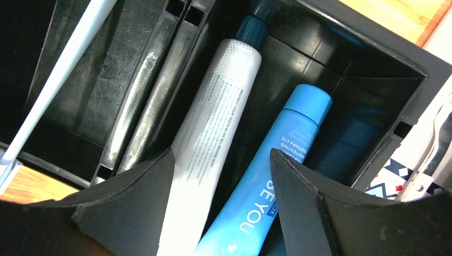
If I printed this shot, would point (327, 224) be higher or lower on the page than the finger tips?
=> lower
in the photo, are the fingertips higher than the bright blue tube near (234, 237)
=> yes
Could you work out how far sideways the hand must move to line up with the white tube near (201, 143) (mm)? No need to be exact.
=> left: 8
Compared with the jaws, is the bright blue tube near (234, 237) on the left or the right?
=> right
